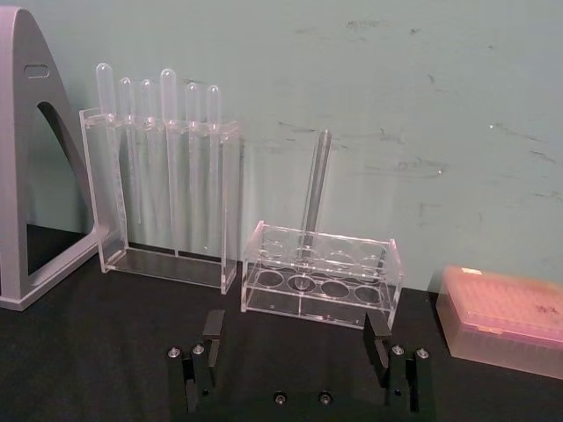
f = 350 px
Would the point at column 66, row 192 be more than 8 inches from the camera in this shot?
Yes.

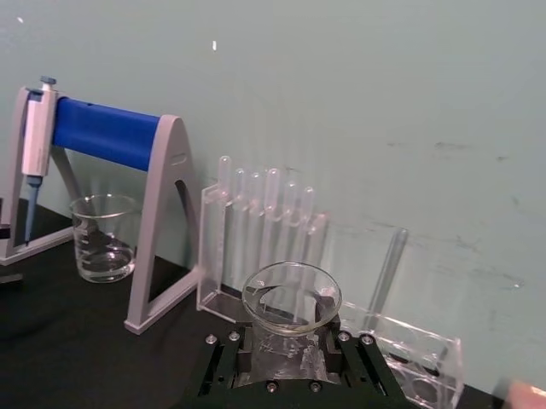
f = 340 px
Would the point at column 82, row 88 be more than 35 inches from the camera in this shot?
No.

